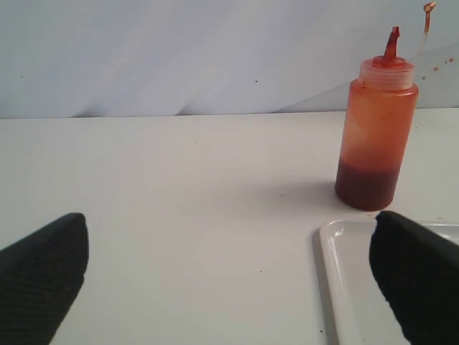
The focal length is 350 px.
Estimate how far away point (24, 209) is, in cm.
47.6
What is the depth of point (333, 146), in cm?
59.4
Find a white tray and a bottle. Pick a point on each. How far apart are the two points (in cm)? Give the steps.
White tray: at (337, 252), depth ≈ 38.5 cm
Bottle: at (374, 133), depth ≈ 39.6 cm
Difference across the image ≈ 13.7 cm
Depth difference = 39.6 - 38.5 = 1.1 cm
Distance = sqrt(difference across the image^2 + depth difference^2) = sqrt(13.7^2 + 1.1^2) = 13.7 cm
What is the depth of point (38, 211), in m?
0.47
